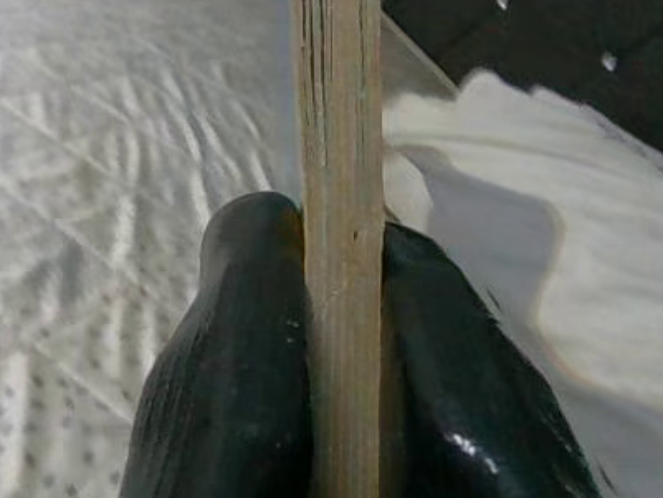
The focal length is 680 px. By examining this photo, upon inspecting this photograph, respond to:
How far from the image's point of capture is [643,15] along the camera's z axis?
832mm

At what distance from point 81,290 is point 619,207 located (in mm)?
419

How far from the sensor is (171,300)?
503 mm

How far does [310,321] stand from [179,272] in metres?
0.478

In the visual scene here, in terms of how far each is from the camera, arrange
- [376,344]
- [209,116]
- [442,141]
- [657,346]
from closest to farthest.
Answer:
[376,344], [657,346], [442,141], [209,116]

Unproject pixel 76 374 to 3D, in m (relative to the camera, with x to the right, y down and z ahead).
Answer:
(-0.161, 0.079, 0.417)

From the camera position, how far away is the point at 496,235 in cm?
56.8

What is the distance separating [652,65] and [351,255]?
0.867 meters

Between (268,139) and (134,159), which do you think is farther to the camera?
(268,139)

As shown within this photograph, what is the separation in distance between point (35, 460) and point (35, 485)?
0.049ft

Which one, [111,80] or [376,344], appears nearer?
[376,344]

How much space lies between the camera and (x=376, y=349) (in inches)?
2.77

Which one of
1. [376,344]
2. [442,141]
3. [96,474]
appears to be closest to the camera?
[376,344]

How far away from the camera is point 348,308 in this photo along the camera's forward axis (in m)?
0.070

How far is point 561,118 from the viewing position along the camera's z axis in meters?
0.668

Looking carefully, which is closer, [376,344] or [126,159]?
[376,344]

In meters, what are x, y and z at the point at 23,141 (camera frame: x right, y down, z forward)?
(-0.287, -0.100, 0.596)

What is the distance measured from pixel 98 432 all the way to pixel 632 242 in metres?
0.398

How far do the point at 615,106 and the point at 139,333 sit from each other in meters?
0.677

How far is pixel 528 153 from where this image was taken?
61.5cm

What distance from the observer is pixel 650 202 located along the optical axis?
0.552m

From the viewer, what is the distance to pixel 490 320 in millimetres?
72

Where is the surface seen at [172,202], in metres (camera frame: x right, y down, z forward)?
(-0.147, -0.043, 0.605)
